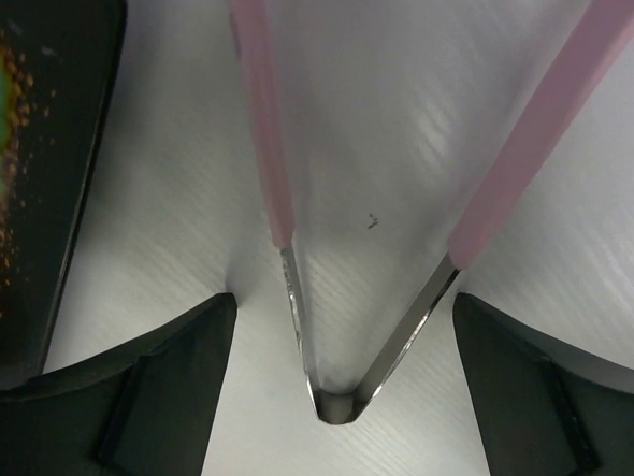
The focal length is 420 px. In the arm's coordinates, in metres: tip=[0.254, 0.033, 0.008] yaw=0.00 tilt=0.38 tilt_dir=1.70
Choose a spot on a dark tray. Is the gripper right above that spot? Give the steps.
Dark tray: pixel (60, 32)
Where the gripper would land: (343, 302)
Offset right in the picture ~ -0.059 m
Offset up in the picture ~ 0.087 m
Picture right, in the arm's axes = (cos(yaw), sin(yaw)) = (cos(0.00), sin(0.00)) = (1.000, 0.000)
Picture up, in the arm's axes = (-sin(yaw), cos(yaw)) = (0.000, 1.000)
Move = offset right * picture right + offset up * picture up = -0.059 * (1.000, 0.000) + 0.087 * (0.000, 1.000) = (-0.059, 0.087) m
Goal = tip + move = (0.254, 0.033) + (-0.059, 0.087) = (0.195, 0.120) m
Length of the move = sqrt((-0.059)**2 + 0.087**2) = 0.105 m
Lined up (within 0.02 m)? 0.105 >= 0.02, so no
